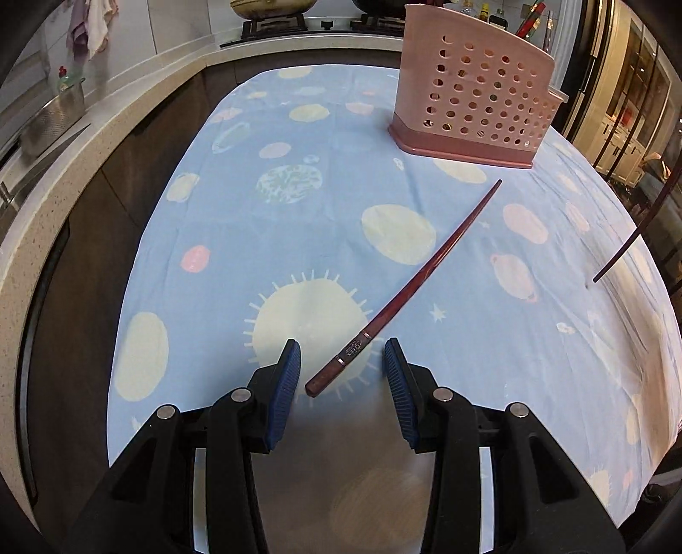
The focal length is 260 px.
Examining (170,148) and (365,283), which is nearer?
(365,283)

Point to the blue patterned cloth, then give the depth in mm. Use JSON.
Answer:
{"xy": [264, 239], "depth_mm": 159}

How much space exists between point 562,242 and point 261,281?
24.9cm

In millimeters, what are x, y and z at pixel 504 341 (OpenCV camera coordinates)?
(95, 38, 128)

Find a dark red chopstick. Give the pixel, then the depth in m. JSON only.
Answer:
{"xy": [409, 285], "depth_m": 0.146}

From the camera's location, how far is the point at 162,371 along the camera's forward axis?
111mm

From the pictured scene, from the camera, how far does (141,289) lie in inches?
5.35

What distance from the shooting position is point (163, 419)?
6.0 cm

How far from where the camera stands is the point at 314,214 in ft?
0.56

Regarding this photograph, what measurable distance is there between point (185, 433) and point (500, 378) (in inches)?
5.83

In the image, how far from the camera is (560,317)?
0.447 ft

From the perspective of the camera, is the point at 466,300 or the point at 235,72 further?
the point at 235,72

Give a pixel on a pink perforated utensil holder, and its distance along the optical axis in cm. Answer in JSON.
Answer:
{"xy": [473, 94], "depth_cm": 16.6}

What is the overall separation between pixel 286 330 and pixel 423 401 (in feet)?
0.25

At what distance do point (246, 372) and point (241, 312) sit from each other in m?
0.03

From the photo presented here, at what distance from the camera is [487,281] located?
5.88 inches

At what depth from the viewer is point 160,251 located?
152 millimetres

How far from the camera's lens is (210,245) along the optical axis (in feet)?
0.51

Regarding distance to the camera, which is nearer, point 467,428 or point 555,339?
point 467,428

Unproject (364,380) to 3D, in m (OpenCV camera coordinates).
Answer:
(0.011, 0.049, 0.117)
